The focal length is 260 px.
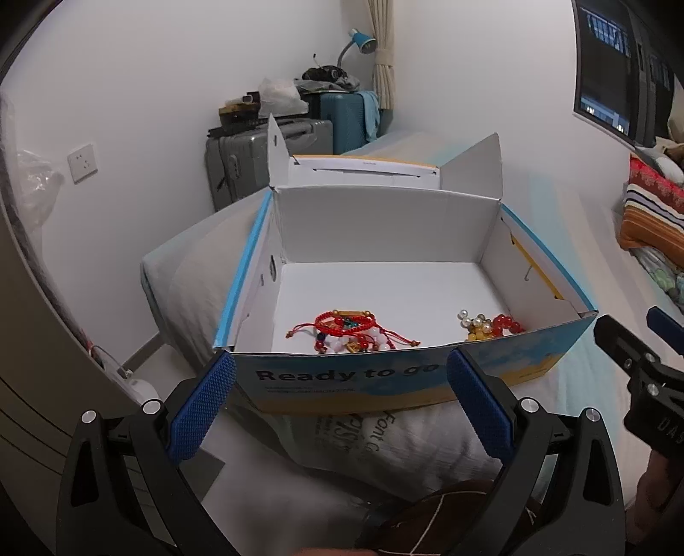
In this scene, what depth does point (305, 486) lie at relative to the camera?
1.953 feet

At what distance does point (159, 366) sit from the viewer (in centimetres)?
80.9

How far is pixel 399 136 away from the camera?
3.670 ft

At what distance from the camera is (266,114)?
2.458ft

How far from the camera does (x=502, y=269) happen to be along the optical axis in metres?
0.342

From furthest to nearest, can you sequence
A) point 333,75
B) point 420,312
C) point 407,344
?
point 333,75 > point 420,312 > point 407,344

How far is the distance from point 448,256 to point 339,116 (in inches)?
33.25

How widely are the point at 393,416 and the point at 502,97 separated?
4.637 feet

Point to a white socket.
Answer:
[81,163]

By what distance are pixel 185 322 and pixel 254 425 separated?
55.4cm

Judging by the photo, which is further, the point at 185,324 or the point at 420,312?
the point at 185,324

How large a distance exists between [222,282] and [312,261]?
0.137 m

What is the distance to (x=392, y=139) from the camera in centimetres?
108.9

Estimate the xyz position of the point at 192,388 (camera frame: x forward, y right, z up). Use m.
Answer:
(0.074, -0.051, -0.037)

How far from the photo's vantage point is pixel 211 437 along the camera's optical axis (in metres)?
0.682

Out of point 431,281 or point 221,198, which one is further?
point 221,198

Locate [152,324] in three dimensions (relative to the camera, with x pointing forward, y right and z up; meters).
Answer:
(0.824, -0.733, -0.169)

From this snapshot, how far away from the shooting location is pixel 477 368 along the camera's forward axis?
0.280 ft
